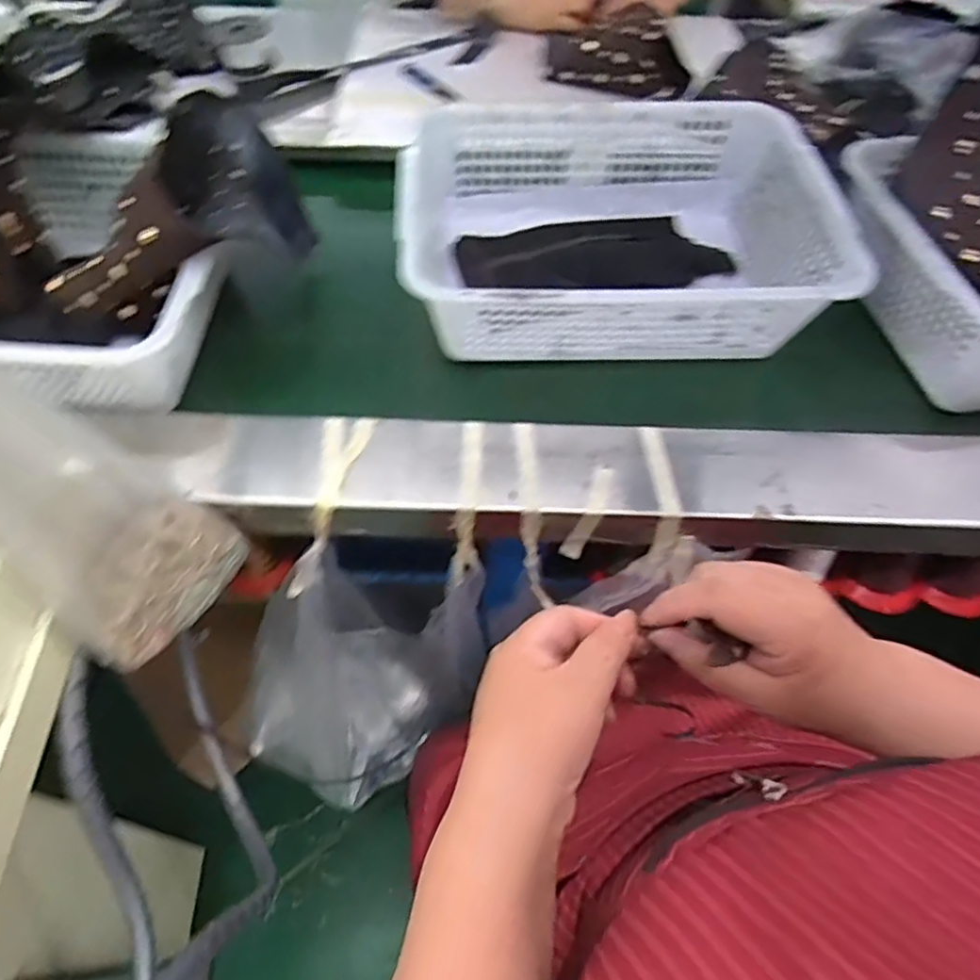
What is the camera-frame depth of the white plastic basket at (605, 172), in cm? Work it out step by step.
Edge pixels: (395, 260), (875, 263)
Real size parallel to the image plane ≈ 47.6 cm
Size in pixels = √((875 − 395)² + (263 − 260)²) = 480 px
Focal length ≈ 650 px
Distance from the camera = focal length × real size / size in pixels = 650 × 47.6 / 480 = 64.5 cm
